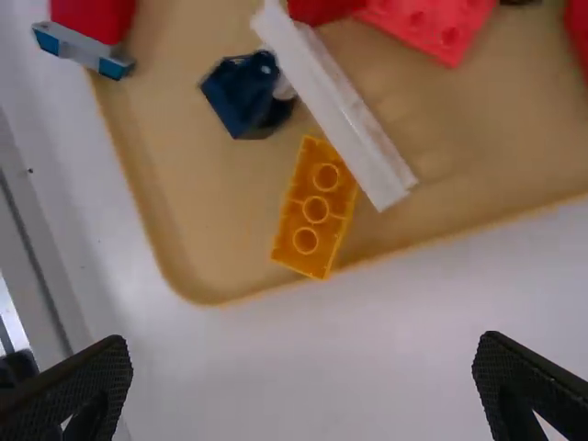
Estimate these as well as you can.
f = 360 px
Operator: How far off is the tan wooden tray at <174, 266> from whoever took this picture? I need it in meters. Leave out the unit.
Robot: 0.221
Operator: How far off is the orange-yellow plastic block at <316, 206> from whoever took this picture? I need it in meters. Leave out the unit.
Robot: 0.174
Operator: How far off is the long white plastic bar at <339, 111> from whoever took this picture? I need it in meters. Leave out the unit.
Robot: 0.145
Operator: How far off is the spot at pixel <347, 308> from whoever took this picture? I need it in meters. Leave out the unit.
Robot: 0.200
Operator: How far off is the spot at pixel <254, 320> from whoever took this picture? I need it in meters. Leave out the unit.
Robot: 0.218
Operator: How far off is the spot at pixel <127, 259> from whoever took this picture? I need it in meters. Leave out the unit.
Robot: 0.240
